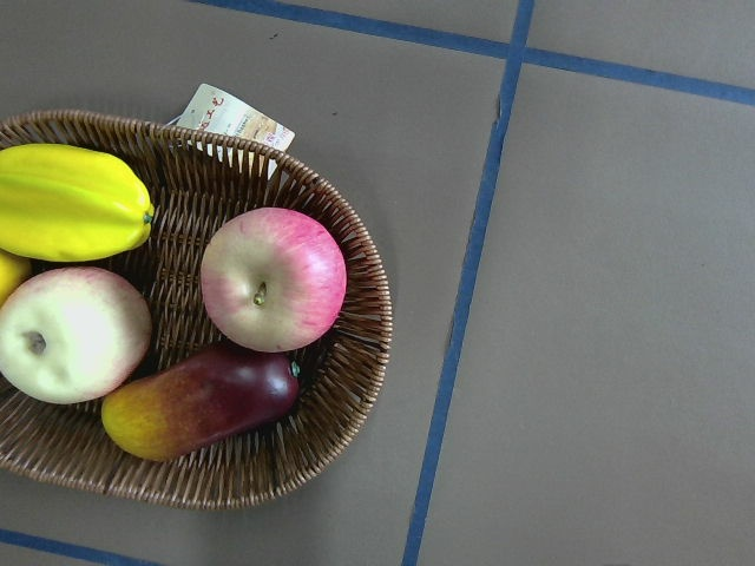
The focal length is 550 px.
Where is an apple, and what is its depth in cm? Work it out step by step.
Position in the image: (274, 265)
Edges: (201, 280), (346, 280)
Size in pixels = 346 - 201 = 145 px
Actual size ≈ 7.7 cm
Depth = focal length · actual size / size in pixels = 550 · 7.7 / 145 = 29.2 cm
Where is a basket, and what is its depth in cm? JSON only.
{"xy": [203, 177], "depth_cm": 34.5}
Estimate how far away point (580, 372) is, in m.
0.366
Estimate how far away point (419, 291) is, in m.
0.367
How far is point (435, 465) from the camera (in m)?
0.374
